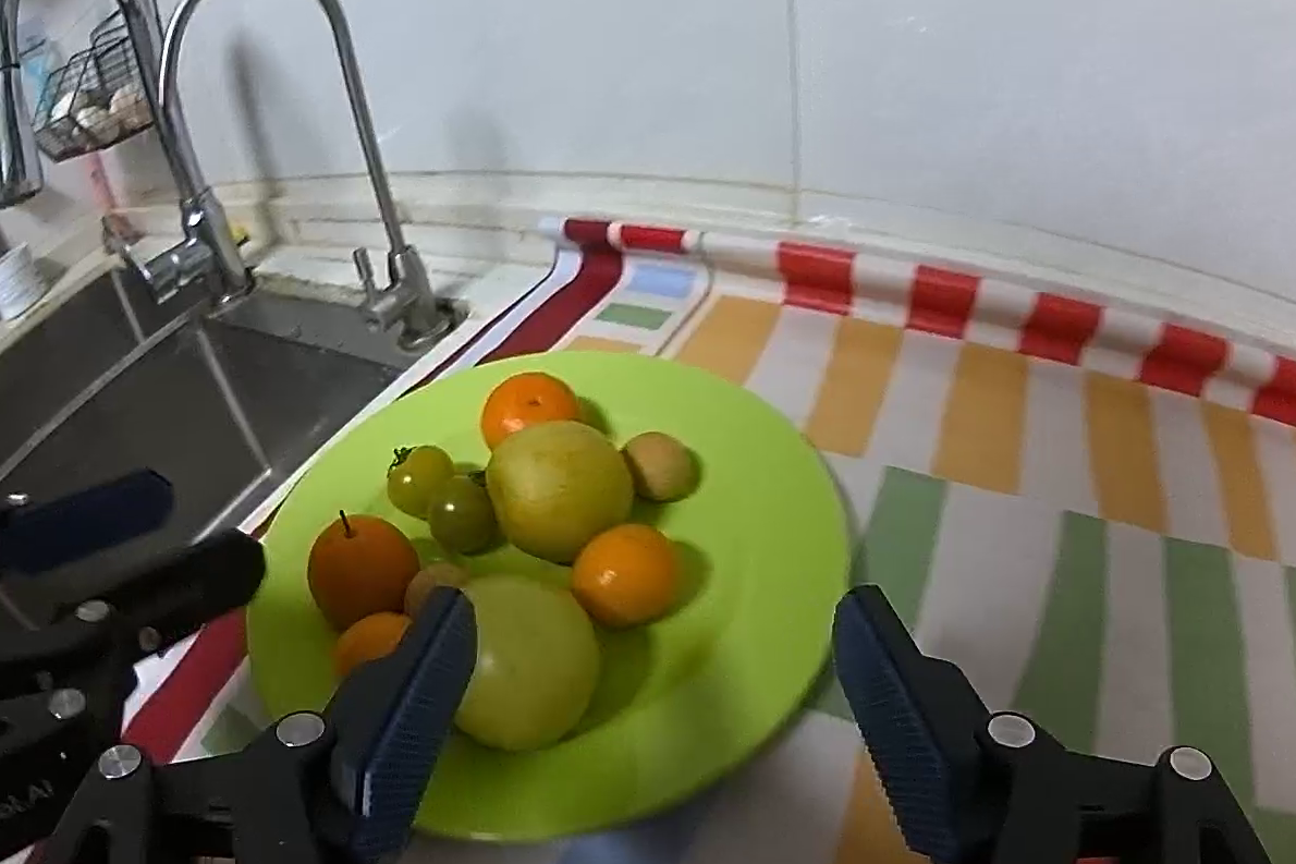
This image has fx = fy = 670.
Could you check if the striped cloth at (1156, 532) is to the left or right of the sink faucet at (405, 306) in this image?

Right

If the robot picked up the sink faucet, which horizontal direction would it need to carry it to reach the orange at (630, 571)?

Right

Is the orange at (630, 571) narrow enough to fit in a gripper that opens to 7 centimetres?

Yep

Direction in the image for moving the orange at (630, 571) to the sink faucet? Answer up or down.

Up

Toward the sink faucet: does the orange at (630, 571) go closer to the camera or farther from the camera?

Farther

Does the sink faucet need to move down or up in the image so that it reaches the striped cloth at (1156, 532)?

Down

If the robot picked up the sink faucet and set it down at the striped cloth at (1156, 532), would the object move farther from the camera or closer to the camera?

Closer

